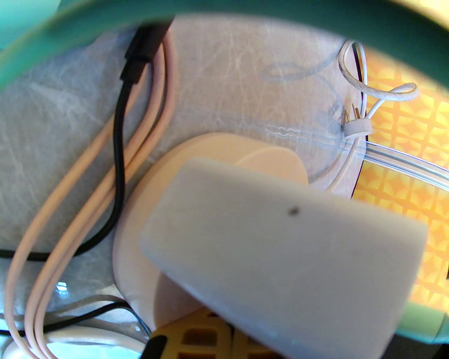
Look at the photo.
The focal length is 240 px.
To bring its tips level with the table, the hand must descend 2.5 centimeters.
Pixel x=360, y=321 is 7.7 centimeters above the table.
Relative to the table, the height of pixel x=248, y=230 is 4.6 centimeters.
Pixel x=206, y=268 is 4.2 centimeters above the table.
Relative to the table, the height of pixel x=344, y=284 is 7.0 centimeters.
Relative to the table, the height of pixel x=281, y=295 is 6.0 centimeters.
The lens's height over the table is 7.1 centimeters.
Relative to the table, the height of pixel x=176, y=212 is 2.5 centimeters.
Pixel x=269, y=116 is 0.0 centimeters above the table.
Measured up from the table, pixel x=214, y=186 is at 3.2 centimeters.
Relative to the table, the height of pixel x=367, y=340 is 8.1 centimeters.
